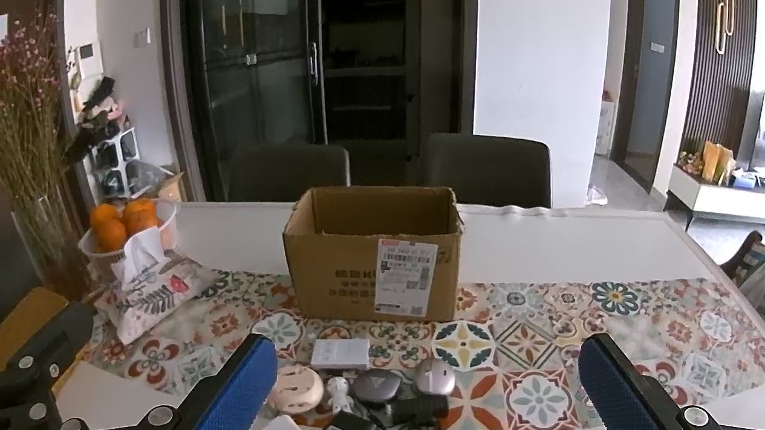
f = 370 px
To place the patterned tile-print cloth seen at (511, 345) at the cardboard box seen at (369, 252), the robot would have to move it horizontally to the left in the image.
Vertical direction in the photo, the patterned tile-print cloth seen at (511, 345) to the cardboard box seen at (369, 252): up.
